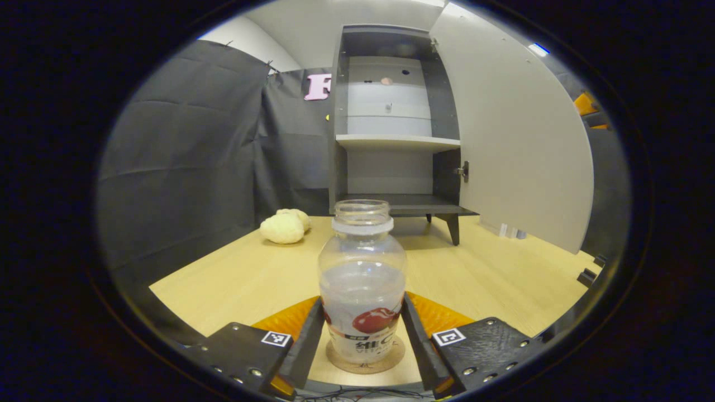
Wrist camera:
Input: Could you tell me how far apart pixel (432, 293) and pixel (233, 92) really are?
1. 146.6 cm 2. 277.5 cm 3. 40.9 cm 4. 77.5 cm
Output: 1. 146.6 cm
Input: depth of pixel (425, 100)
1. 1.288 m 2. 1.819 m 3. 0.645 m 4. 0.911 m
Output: 3. 0.645 m
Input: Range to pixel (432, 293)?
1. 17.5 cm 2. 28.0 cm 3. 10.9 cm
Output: 2. 28.0 cm
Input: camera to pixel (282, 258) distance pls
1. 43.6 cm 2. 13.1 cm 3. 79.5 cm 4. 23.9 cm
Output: 1. 43.6 cm
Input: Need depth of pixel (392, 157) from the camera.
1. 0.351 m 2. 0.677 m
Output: 2. 0.677 m
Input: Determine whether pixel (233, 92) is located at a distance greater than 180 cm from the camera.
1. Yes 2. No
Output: 2. No
